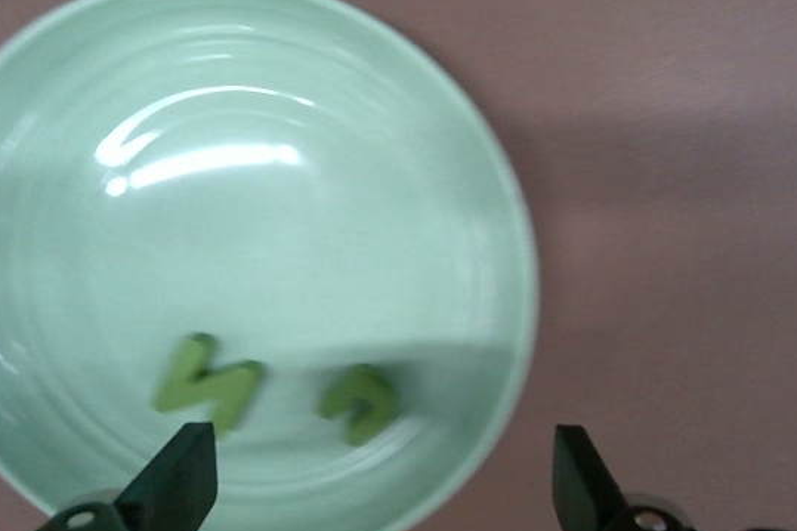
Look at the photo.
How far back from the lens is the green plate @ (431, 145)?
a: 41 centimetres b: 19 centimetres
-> b
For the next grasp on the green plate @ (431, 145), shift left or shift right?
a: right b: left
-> a
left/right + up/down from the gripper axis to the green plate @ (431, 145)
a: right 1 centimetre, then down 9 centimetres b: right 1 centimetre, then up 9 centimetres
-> b
